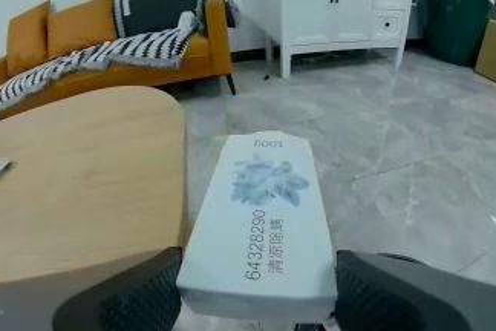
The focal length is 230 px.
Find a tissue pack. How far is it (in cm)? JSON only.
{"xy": [256, 216], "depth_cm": 10.4}
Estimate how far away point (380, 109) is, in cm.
111.9
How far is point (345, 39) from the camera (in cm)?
143.4
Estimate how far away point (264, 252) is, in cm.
9.3
